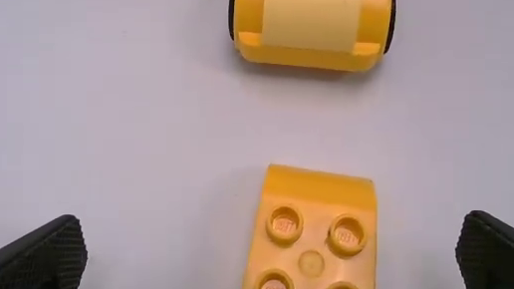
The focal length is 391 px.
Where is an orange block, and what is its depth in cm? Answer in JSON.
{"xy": [312, 263], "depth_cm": 9.5}
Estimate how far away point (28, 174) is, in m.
0.132
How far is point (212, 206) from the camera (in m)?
0.125
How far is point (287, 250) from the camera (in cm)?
9.7
